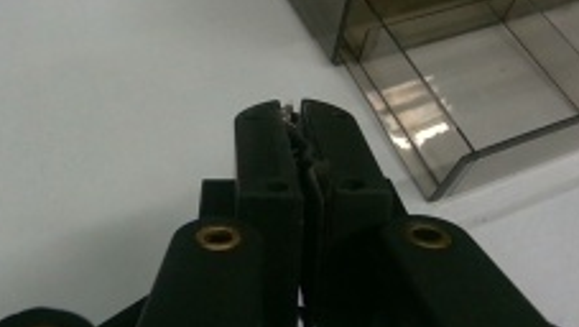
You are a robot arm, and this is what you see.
### what depth is the spot at (82, 85) at
about 21.0 cm

### Find the depth of the spot at (205, 241).
about 7.3 cm

### I'd like to know the distance between the spot at (205, 241) and the spot at (82, 85).
about 16.0 cm

### Out of the spot at (564, 108) and the spot at (75, 223), which is closer in?
the spot at (75, 223)

### How far off is the spot at (432, 106) from whoever took this picture?
about 21.3 cm

